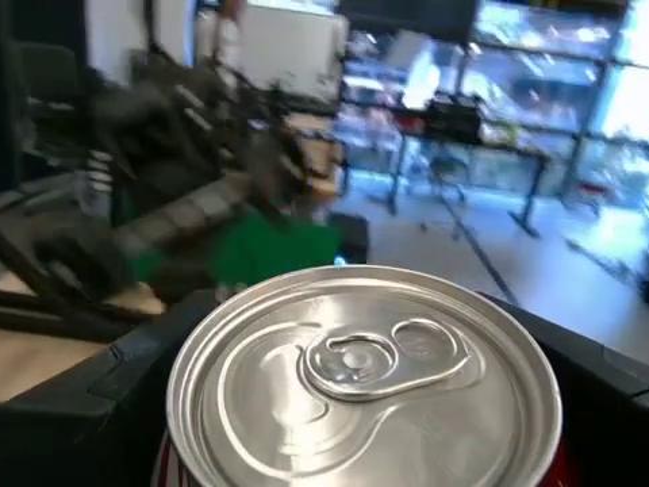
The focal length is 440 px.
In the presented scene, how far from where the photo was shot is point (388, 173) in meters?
4.051

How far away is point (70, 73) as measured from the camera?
3.141m

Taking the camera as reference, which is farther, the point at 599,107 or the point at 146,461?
the point at 599,107

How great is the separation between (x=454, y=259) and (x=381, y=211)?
3.077 feet

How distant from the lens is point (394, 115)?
12.615ft

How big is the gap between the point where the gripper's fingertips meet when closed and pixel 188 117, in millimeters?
272

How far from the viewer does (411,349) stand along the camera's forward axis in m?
0.080

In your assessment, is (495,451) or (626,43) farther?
(626,43)

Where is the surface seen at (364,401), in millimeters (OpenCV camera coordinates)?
(6, 26, 72)

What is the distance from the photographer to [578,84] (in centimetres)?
388.9

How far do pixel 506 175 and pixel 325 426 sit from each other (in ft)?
14.820

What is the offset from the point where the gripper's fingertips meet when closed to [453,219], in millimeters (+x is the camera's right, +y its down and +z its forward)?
(1206, -242, 4070)

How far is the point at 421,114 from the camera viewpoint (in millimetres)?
3834

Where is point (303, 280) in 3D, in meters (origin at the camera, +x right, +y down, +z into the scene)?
(-0.005, 0.008, 0.094)

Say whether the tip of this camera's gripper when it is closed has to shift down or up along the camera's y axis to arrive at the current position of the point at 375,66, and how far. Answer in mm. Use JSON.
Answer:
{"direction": "up", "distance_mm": 1490}

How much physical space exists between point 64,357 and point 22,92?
3.185 m

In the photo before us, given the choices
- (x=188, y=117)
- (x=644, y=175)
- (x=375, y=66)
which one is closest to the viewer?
(x=188, y=117)

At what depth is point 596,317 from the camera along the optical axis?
113.32 inches

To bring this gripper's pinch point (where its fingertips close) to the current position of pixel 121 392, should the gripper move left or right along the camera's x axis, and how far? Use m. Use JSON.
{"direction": "left", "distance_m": 0.035}

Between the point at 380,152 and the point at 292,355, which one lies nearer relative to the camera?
the point at 292,355

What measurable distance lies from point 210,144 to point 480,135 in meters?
3.994

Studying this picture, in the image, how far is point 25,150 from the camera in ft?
10.034

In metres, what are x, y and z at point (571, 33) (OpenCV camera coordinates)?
(2.115, -1.804, 3.780)

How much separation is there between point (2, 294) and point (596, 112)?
4.549 meters

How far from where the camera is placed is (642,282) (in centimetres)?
319.1

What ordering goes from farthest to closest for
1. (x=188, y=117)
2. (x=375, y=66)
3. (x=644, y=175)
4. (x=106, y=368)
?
(x=644, y=175), (x=375, y=66), (x=188, y=117), (x=106, y=368)

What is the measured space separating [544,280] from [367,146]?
1810 mm
